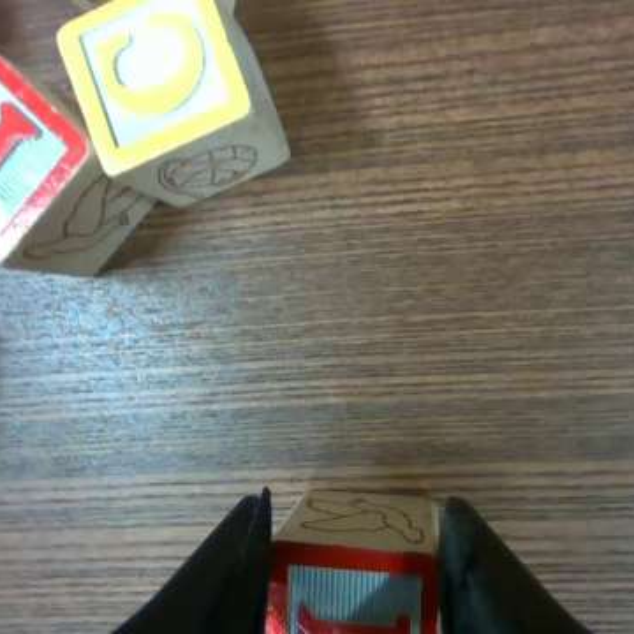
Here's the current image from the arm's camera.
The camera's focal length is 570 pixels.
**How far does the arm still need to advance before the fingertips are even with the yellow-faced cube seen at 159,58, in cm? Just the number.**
3.8

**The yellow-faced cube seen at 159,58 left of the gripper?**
Yep.

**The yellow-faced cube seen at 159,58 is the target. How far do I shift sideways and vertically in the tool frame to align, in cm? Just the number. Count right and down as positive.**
[-3.5, -7.1]

